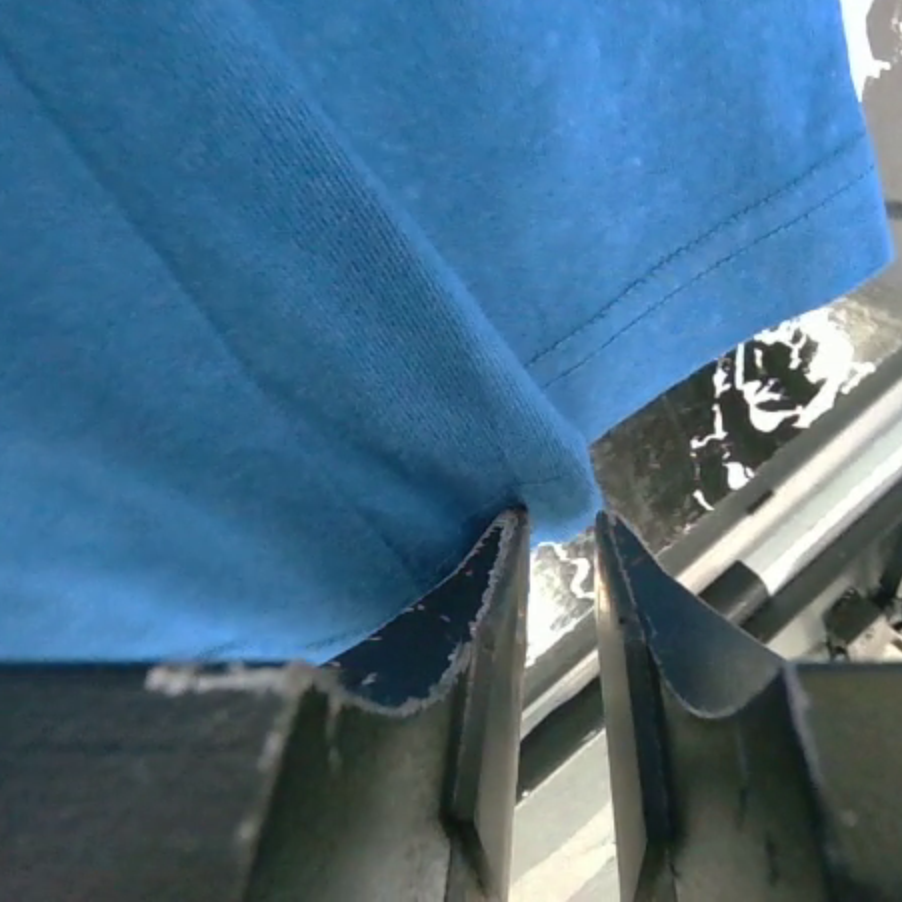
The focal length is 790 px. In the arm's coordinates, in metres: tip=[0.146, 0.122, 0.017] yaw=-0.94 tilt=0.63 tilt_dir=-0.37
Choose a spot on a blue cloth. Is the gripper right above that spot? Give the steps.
Blue cloth: at (315, 237)
Where the gripper would land: (559, 531)
Error right in the image ≈ -0.035 m
Error up in the image ≈ 0.063 m
Image right, in the arm's axes = (cos(yaw), sin(yaw)) = (cos(-0.94), sin(-0.94)) = (0.590, -0.808)
Image up, in the arm's axes = (-sin(yaw), cos(yaw)) = (0.808, 0.590)
Move = error right × image right + error up × image up = -0.035 × (0.590, -0.808) + 0.063 × (0.808, 0.590) = (0.030, 0.065) m
New position = tip + move = (0.146, 0.122) + (0.030, 0.065) = (0.176, 0.187) m
Length of the move = √(0.030² + 0.065²) = 0.072 m
Lined up (within 0.02 m)? 0.072 ≥ 0.02, so no
